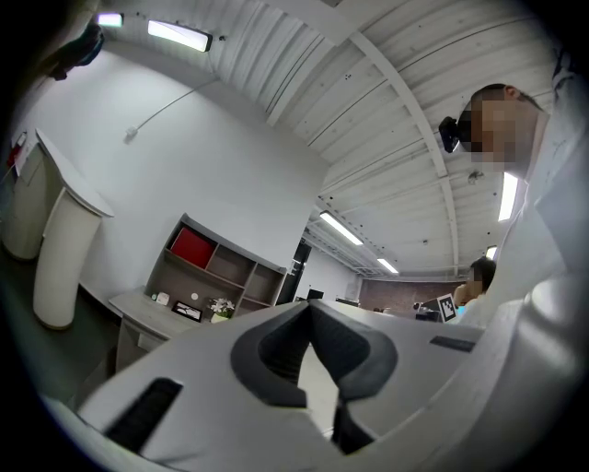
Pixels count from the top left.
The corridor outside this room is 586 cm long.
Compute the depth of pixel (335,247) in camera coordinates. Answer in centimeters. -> 410 centimetres
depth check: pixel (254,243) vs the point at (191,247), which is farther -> Pixel (254,243)
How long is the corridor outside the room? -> The corridor outside the room is 586 cm long.
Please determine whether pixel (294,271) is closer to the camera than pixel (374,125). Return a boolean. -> False
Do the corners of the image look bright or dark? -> Dark
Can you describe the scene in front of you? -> You are in an office-like room with pale walls, a white ribbed ceiling and bright strip lights, seen through a wide fisheye lens. Your dark gripper jaws are over a light-coloured table, and a grey desk with a shelf unit stands against the wall. A person wearing a dark device on their head is on the right, with another person further back.
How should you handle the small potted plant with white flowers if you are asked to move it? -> Grip it gently by its pot and keep it upright so the flowers aren't crushed.
